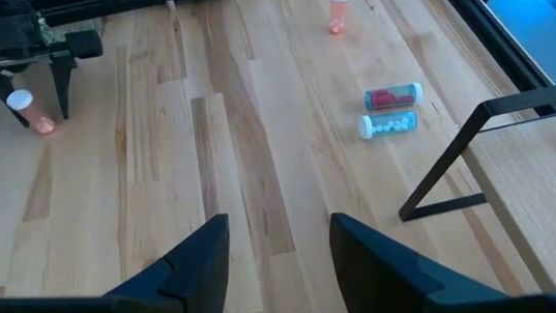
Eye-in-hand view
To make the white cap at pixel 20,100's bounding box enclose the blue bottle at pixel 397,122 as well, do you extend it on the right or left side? right
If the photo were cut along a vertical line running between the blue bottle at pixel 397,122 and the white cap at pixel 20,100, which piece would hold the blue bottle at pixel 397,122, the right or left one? right
